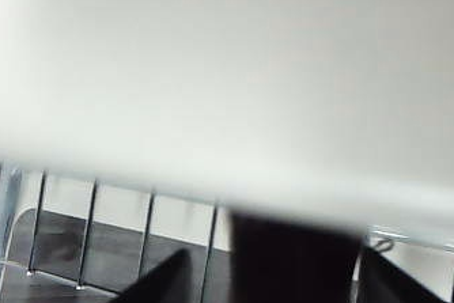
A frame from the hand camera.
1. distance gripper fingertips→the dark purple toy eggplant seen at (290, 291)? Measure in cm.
1.0
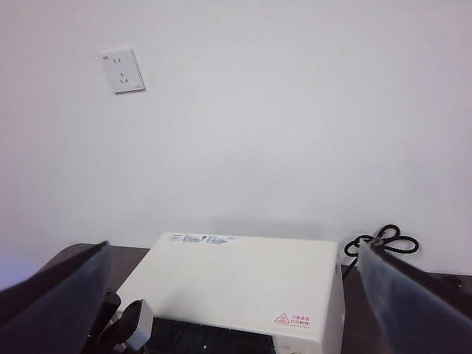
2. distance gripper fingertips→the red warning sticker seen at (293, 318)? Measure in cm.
40.3
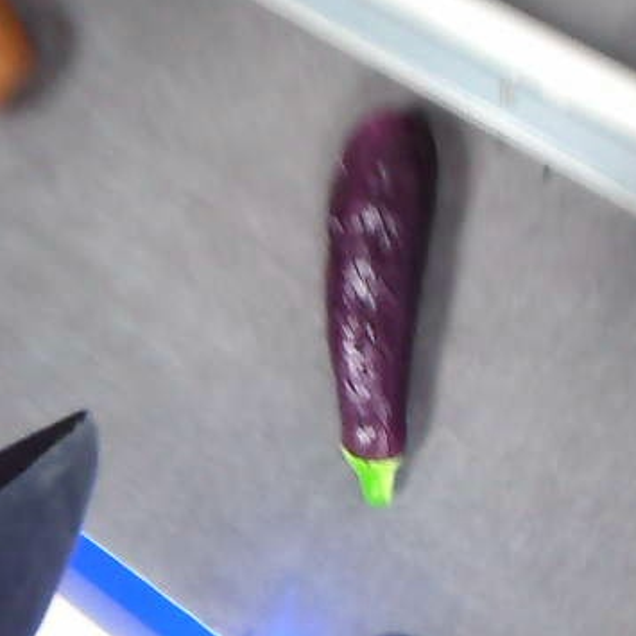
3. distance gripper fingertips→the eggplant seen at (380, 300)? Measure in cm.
18.7
